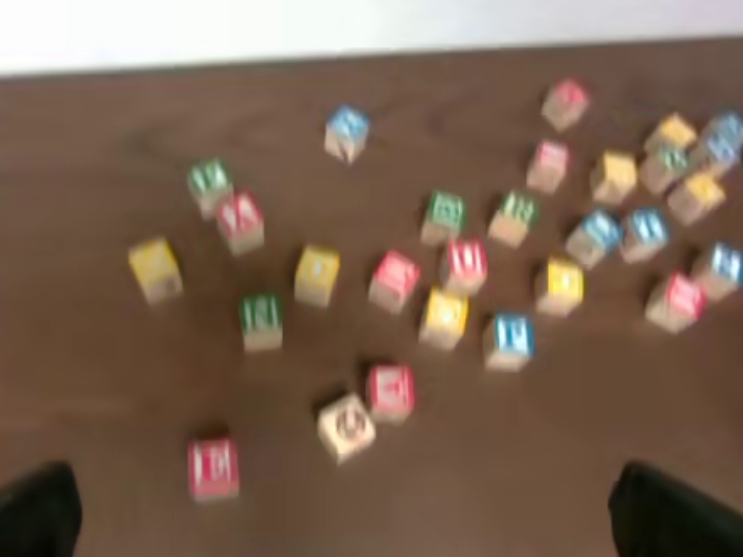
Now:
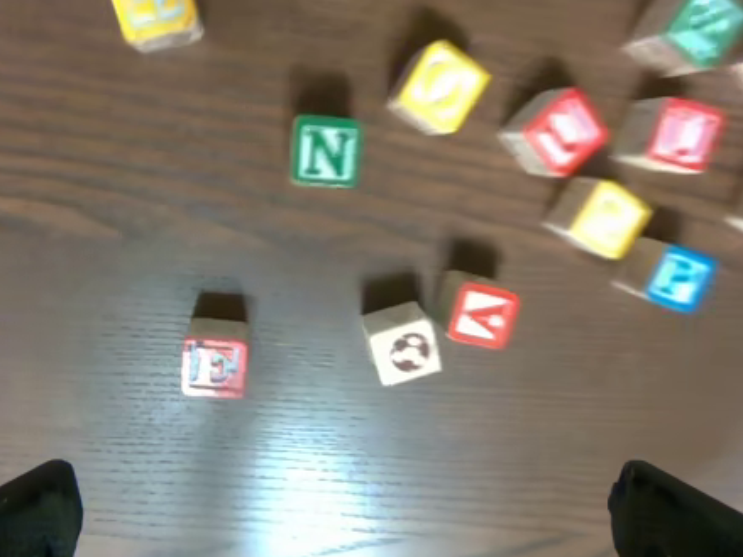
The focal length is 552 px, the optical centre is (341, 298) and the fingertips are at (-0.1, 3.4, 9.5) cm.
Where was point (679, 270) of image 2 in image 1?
[508, 325]
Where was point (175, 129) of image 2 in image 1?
[172, 341]
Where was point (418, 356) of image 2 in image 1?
[356, 425]
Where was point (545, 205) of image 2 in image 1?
[414, 328]
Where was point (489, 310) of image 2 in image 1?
[394, 381]
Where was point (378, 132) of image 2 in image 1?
[294, 313]
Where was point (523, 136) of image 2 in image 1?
[374, 281]
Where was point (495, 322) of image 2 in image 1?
[401, 388]
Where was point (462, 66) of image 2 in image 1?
[323, 255]
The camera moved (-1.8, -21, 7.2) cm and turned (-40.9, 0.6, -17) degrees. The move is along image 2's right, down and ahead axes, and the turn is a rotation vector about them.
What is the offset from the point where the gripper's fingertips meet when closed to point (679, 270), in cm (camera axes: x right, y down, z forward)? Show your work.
Same point in image 1: (508, 325)
Lens distortion: small
Without the rotation = (508, 325) rotated by (40.9, -0.6, 17) degrees = (588, -59)
Parallax in y = -59 − 270 = -329 px
Pixels from centre = -59 − 298 = -357 px
Depth = (focal length × move down − pixels from centre × move ahead) ÷ parallax = (552 × (-21) − (-357) × 7.2) ÷ (-329) = (-11592 − (-2570.4)) ÷ (-329) = -9021.6 ÷ (-329) = 27.4 cm
Right of the camera ≈ 17.0 cm
Down from the camera ≈ -1.4 cm
Offset = (right, down, depth) − fingertips = (17.0, -1.4, 27.4) − (-0.1, 3.4, 9.5) = (17.1, -4.8, 17.9) cm
Is that point where the fingertips would close? no
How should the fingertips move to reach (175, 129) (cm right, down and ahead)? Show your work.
Same point in image 1: (172, 341)
Lens distortion: small
Without the rotation = (172, 341) rotated by (40.9, -0.6, 17) degrees = (182, -181)
Parallax in y = -181 − 129 = -310 px
Pixels from centre = -181 − 298 = -479 px
Depth = (focal length × move down − pixels from centre × move ahead) ÷ parallax = (552 × (-21) − (-479) × 7.2) ÷ (-310) = (-11592 − (-3448.8)) ÷ (-310) = -8143.2 ÷ (-310) = 26.3 cm
Right of the camera = (x − centre x) × depth ÷ focal length = (175 − 341) × 26.3 ÷ 552 = -7.9 cm
Down from the camera = (y − centre y) × depth ÷ focal length = (129 − 298) × 26.3 ÷ 552 = -8.1 cm
Offset = (right, down, depth) − fingertips = (-7.9, -8.1, 26.3) − (-0.1, 3.4, 9.5) = (-7.8, -11.5, 16.8) cm
Is that point where the fingertips would close? no
